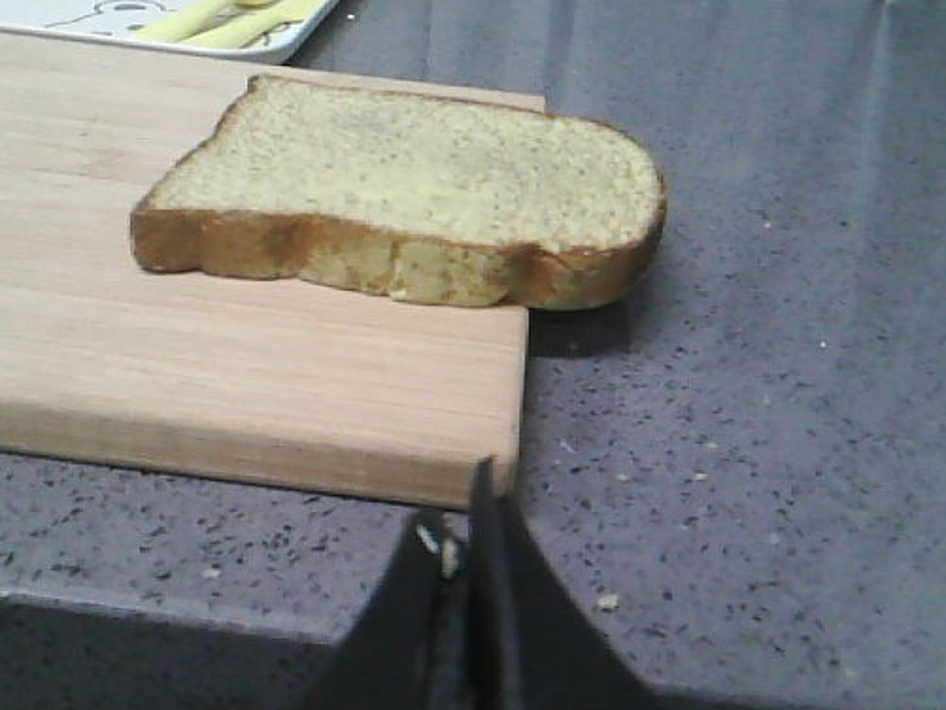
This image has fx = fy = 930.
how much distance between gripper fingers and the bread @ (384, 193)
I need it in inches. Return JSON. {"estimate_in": 6.6}
